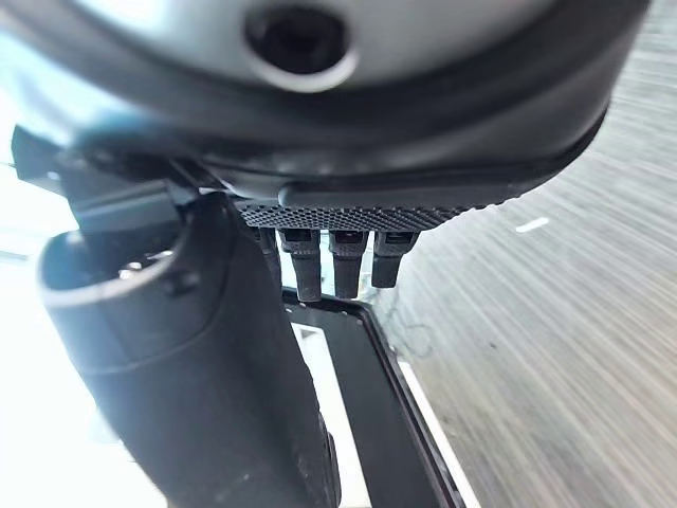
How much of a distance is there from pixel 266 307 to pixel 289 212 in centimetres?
3.8

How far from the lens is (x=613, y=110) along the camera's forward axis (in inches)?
27.80

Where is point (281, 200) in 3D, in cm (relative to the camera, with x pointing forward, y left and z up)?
(6.7, 1.2, 1.4)

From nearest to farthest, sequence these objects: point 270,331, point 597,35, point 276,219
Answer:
point 597,35 → point 270,331 → point 276,219

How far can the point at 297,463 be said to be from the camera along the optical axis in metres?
0.072

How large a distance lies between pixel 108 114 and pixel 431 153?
5.3 centimetres

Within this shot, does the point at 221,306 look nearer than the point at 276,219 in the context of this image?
Yes

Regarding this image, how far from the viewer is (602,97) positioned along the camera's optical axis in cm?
5.3

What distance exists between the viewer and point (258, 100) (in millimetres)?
49

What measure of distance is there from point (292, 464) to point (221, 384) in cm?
2.8

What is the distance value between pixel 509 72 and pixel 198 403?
0.072m

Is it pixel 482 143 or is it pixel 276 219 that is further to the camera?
pixel 276 219

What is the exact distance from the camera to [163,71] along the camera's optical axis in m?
0.045

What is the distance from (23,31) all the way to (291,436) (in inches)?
3.18

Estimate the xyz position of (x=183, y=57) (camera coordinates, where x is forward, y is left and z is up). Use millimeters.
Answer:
(44, 21, 29)

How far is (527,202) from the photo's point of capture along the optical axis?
0.883 m

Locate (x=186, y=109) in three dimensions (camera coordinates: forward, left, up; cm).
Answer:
(4.8, 2.3, 2.4)

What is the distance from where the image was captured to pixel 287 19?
1.61 inches

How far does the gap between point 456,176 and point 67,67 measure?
0.213ft

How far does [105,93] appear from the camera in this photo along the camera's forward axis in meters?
0.047

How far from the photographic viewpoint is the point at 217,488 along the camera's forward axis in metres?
0.060

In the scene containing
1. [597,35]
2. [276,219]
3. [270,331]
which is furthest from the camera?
[276,219]

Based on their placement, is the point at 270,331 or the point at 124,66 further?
the point at 270,331
